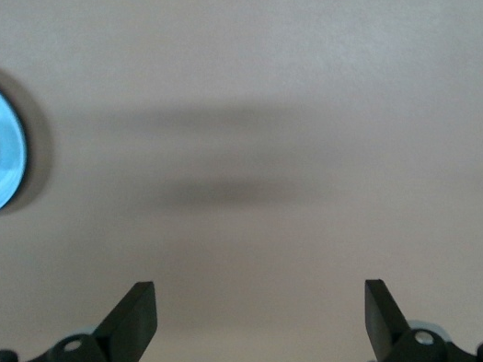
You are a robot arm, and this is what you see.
- How much farther forward along the tool axis is the blue plate at (7, 154) than the fingertips?
- The blue plate at (7, 154): 28 cm.
- How far is the blue plate at (7, 154) displaced sideways from the gripper fingers?
- Roughly 33 cm left.
- Up or down, and how much, to bring the fingers in line with the blue plate at (7, 154) in the wrist camera picture?
- 3 cm up in the tool frame.
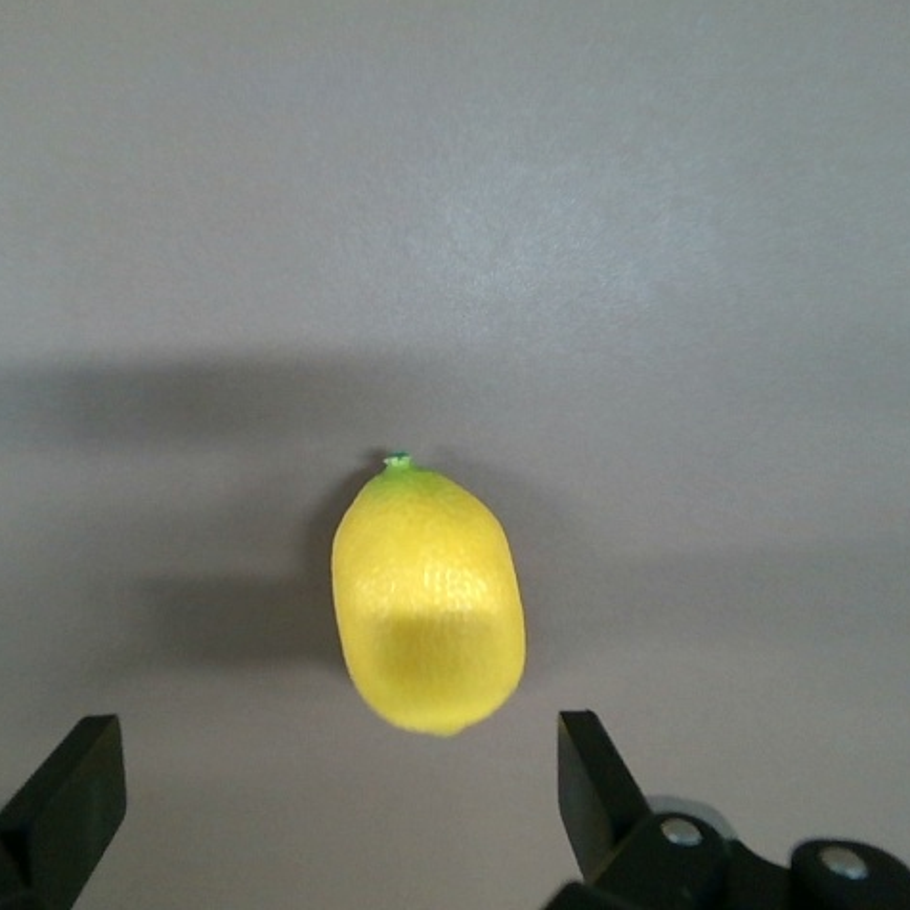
- How much farther forward along the tool axis is the lemon at (421, 564) than the fingertips?
- The lemon at (421, 564): 5 cm.
- How far is the lemon at (421, 564) displaced sideways from the gripper fingers?
- Roughly 2 cm right.
- Up or down, and how much, to bring the fingers in line with the lemon at (421, 564) in the wrist camera picture?
- 2 cm up in the tool frame.
